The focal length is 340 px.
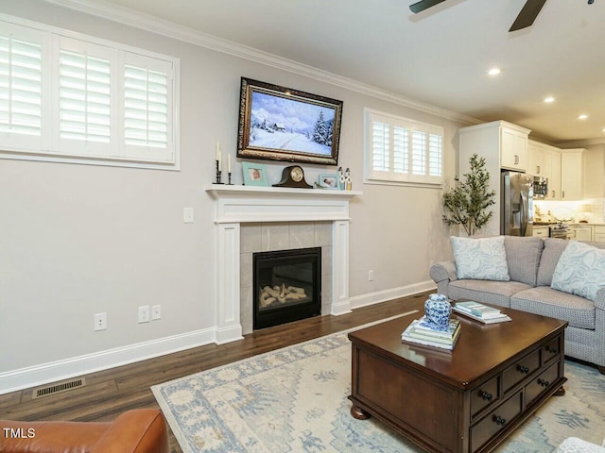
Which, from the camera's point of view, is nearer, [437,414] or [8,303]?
[437,414]

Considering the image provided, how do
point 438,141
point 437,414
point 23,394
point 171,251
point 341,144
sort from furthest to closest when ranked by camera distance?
point 438,141 > point 341,144 > point 171,251 > point 23,394 > point 437,414

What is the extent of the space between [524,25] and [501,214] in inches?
131

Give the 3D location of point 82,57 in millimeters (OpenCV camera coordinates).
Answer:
(-1572, -1213, 2438)

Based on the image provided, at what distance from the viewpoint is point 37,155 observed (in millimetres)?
2322

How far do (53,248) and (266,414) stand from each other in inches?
72.9

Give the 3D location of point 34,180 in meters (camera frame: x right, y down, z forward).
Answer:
(-1.83, -0.31, 2.33)

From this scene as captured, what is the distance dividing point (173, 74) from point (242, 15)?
0.73 meters

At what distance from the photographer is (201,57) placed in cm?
297

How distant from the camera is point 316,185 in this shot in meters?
3.74

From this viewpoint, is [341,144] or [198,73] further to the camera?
[341,144]

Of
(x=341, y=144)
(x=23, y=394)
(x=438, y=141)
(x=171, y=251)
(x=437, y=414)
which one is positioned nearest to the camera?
(x=437, y=414)

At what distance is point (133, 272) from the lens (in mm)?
2705

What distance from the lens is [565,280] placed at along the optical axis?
2820 millimetres

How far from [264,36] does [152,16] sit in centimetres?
89

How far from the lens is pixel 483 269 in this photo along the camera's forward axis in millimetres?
3350

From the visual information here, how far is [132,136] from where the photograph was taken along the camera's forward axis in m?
2.64

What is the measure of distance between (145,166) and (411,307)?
330 cm

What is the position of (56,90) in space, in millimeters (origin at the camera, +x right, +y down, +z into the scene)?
(-1693, -939, 2344)

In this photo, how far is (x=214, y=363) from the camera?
2637mm

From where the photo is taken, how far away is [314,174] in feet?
12.4

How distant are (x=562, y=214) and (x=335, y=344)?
7044mm
